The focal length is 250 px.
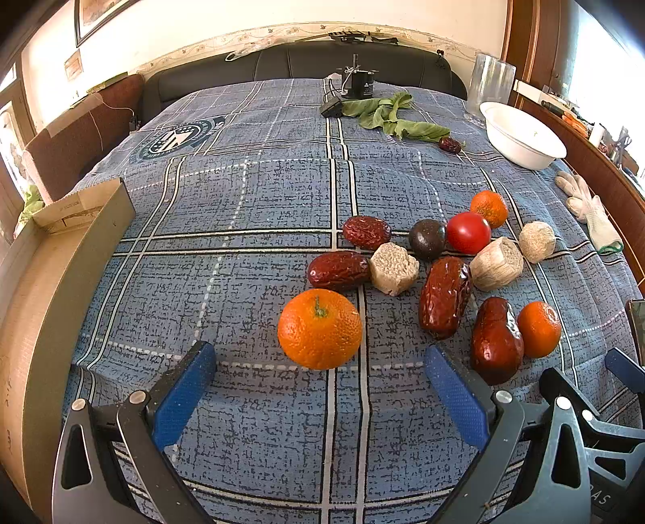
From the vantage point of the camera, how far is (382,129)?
0.268 meters

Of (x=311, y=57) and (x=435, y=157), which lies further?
(x=311, y=57)

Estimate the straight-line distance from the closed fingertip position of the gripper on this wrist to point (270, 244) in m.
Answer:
0.065

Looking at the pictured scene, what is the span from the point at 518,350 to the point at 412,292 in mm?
67

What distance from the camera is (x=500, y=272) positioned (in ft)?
0.368

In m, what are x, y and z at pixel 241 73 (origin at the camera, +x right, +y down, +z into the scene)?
(-0.402, -1.001, 0.911)

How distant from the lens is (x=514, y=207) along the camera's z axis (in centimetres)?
17.1

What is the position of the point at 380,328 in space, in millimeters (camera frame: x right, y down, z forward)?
(30, 29, 120)

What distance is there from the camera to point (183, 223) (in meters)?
0.168

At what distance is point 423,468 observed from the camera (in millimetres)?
76

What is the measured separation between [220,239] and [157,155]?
8.74 inches

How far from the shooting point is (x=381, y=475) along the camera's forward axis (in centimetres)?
7.7

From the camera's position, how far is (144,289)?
13.1cm

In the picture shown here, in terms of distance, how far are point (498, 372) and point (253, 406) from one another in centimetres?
11.2

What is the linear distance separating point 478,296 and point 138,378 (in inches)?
7.96

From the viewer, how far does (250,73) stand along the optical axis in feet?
3.001

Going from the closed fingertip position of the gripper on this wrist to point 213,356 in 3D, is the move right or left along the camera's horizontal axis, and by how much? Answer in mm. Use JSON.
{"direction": "left", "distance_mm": 51}

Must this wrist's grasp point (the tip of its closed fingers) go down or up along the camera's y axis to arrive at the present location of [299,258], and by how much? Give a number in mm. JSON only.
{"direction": "up", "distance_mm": 42}

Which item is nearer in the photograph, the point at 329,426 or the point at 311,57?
the point at 329,426

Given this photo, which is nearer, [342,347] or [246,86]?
[342,347]

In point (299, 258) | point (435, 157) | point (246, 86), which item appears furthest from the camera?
point (246, 86)

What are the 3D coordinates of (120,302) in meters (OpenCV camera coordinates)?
(-0.134, 0.021, 0.125)

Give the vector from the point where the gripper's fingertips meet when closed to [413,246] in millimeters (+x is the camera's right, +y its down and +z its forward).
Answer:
(57, -49, 14)

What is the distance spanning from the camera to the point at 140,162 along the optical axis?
0.808 feet

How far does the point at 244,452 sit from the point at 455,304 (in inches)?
4.66

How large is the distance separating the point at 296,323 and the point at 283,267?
0.179ft

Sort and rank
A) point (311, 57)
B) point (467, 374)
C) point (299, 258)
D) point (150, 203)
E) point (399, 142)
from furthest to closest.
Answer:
1. point (311, 57)
2. point (399, 142)
3. point (150, 203)
4. point (299, 258)
5. point (467, 374)
